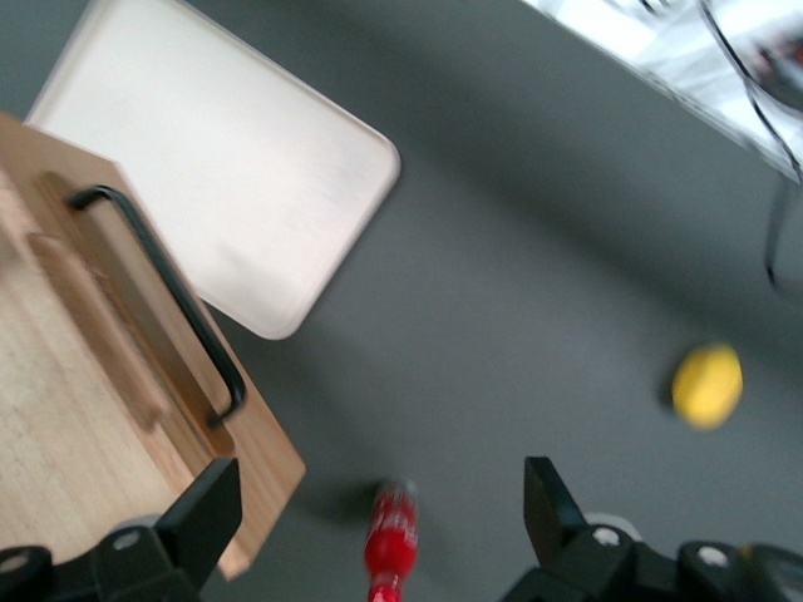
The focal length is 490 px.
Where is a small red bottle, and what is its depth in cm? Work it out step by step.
Position in the image: (392, 547)
Edges: (366, 541), (417, 541)
Size in the image = 417 − 366 = 51 px
Actual size ≈ 5.0 cm
Distance from the camera = focal length × actual size ÷ size in the image = 490 × 5.0 ÷ 51 = 48.0 cm
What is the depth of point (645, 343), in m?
0.569
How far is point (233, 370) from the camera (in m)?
0.298
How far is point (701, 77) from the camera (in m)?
0.541
